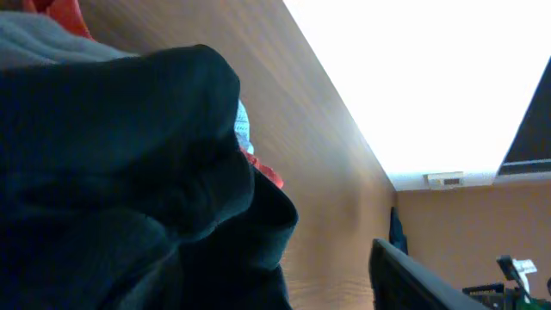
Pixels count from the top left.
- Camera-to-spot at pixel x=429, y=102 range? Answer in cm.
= 64.2
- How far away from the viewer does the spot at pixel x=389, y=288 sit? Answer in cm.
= 8.0
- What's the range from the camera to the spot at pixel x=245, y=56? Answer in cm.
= 31.0
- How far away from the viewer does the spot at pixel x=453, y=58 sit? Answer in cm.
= 51.4
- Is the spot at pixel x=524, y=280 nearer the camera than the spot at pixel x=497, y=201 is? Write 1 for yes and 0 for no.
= 1
